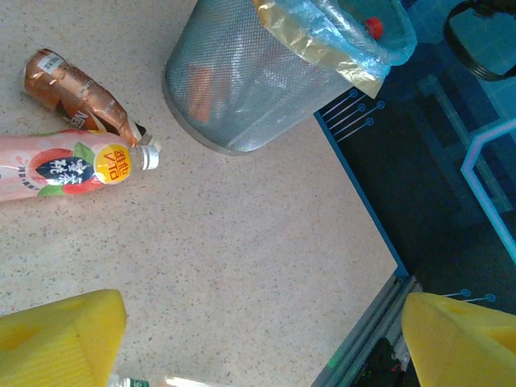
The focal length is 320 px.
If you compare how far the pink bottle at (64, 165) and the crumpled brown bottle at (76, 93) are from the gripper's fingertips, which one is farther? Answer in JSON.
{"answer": "crumpled brown bottle"}
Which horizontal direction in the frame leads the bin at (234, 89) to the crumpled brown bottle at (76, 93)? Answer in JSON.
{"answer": "left"}
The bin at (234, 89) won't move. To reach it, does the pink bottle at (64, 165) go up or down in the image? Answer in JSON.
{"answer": "up"}
